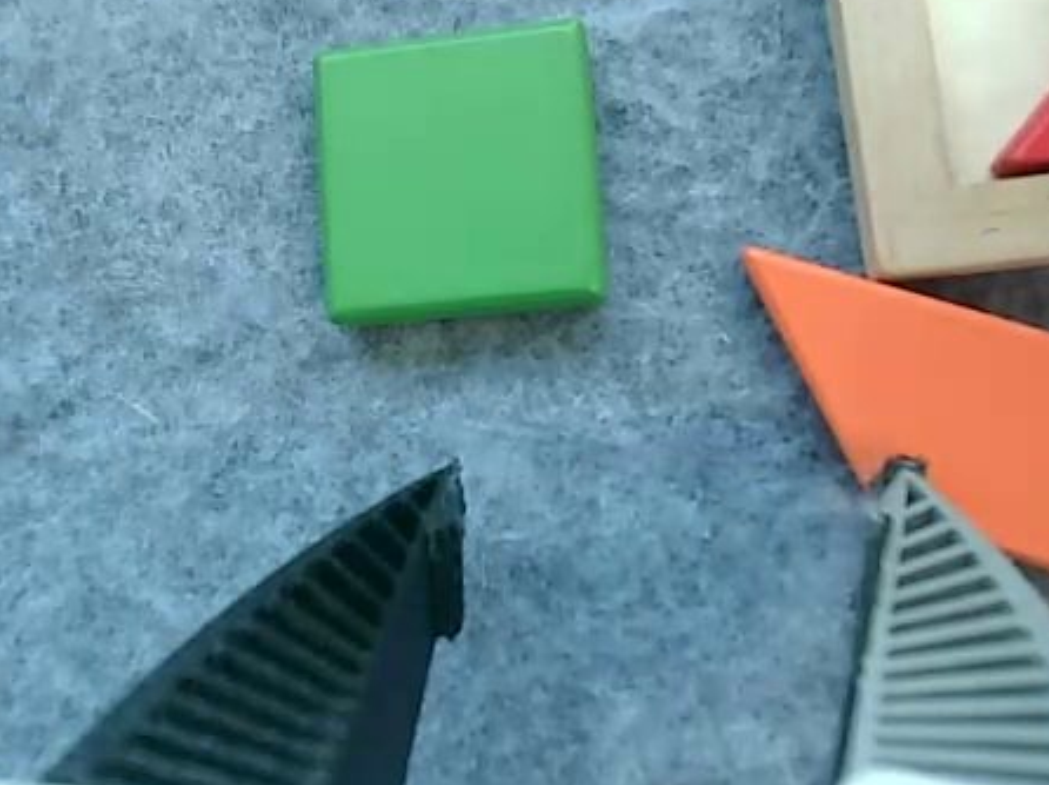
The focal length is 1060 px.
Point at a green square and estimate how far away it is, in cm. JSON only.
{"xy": [457, 170], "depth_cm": 12.9}
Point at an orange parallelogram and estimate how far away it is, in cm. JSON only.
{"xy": [1031, 433], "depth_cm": 11.7}
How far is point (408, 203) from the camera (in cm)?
13.0
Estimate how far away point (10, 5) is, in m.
0.150
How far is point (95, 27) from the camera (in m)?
0.147
